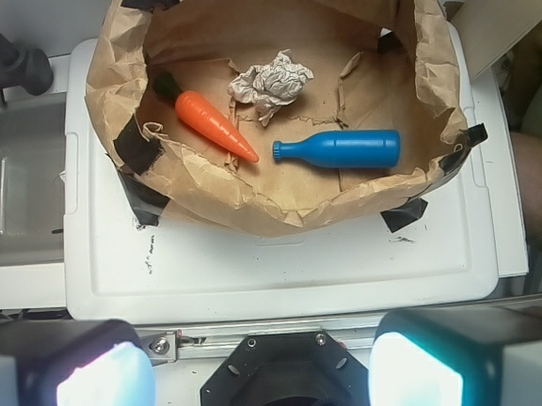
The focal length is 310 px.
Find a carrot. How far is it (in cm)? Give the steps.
Position in the image: (213, 125)
Edges: (196, 131), (216, 109)
Size in the image = sqrt((216 - 196)**2 + (131 - 109)**2) = 30 px
Real size ~ 2.6 cm
Distance = focal length * real size / size in the image = 310 * 2.6 / 30 = 26.9 cm
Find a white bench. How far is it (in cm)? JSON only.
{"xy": [272, 273], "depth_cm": 28.6}
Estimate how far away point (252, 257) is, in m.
0.29
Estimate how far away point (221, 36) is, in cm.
29.5
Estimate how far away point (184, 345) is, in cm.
28.2
